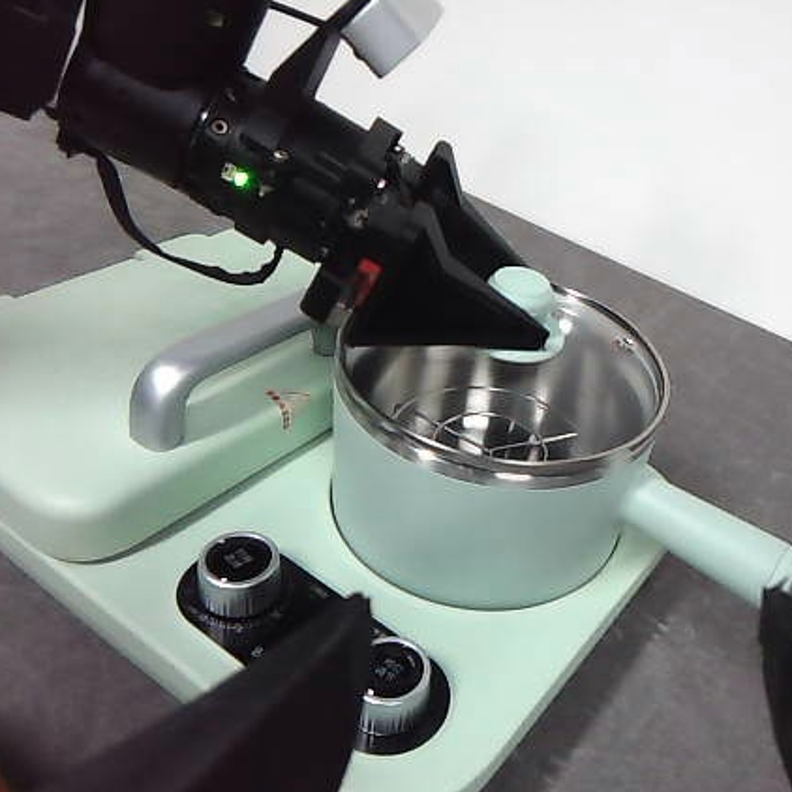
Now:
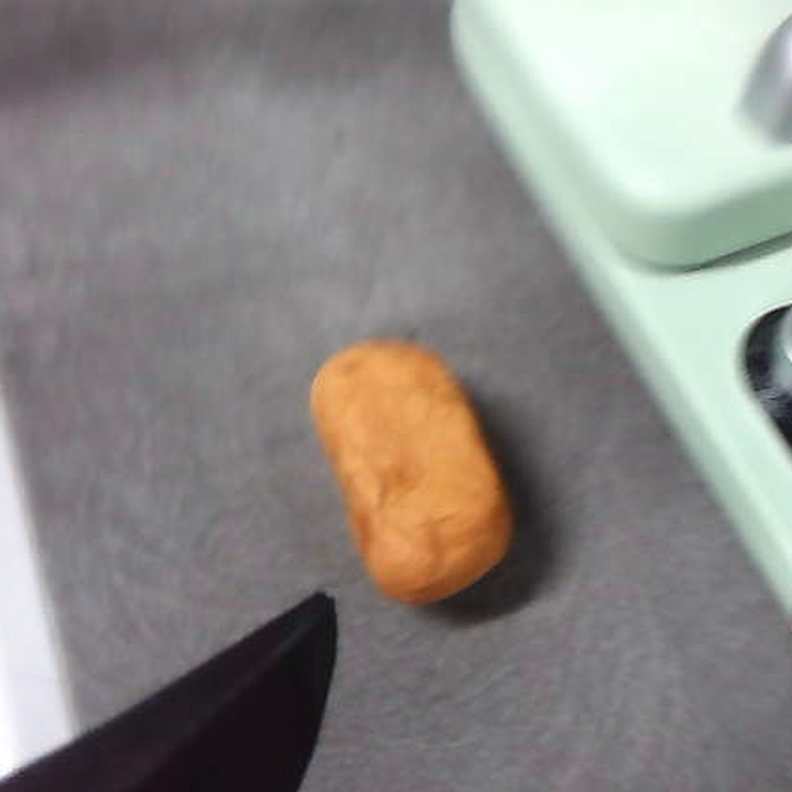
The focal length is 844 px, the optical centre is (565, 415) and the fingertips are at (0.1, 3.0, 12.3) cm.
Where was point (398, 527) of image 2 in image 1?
out of view
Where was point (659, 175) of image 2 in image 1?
[78, 489]
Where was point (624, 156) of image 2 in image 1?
[48, 484]
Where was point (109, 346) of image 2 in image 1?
out of view
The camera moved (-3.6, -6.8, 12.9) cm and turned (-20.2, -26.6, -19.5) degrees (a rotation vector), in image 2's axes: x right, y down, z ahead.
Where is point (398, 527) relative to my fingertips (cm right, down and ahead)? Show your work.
Same point in image 1: out of view, so can't triangulate
Depth ≈ 24.6 cm
Right of the camera = (x − centre x) × depth ÷ focal length = (398 − 565) × 24.6 ÷ 844 = -4.9 cm
Down from the camera = (y − centre y) × depth ÷ focal length = (527 − 415) × 24.6 ÷ 844 = 3.3 cm
Offset = (right, down, depth) − fingertips = (-4.9, 3.3, 24.6) − (0.1, 3.0, 12.3) = (-5.0, 0.3, 12.3) cm
Is that point where the fingertips would close? no
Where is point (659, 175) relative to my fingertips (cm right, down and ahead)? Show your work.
Same point in image 1: (78, 489)
Lens distortion: small
With the camera's turn undone = (78, 489) rotated by (20.2, 26.6, 19.5) degrees = (551, 104)
Shift in x = 551 − 659 = -108 px
Pixels from centre = 551 − 565 = -14 px
Depth = (focal length × move right − pixels from centre × move ahead) ÷ shift = (844 × (-3.6) − (-14) × 12.9) ÷ (-108) = (-3038.4 − (-180.6)) ÷ (-108) = -2857.8 ÷ (-108) = 26.5 cm
Right of the camera = (x − centre x) × depth ÷ focal length = (659 − 565) × 26.5 ÷ 844 = 3.0 cm
Down from the camera = (y − centre y) × depth ÷ focal length = (175 − 415) × 26.5 ÷ 844 = -7.5 cm
Offset = (right, down, depth) − fingertips = (3.0, -7.5, 26.5) − (0.1, 3.0, 12.3) = (2.9, -10.5, 14.2) cm
Is that point where the fingertips would close? no
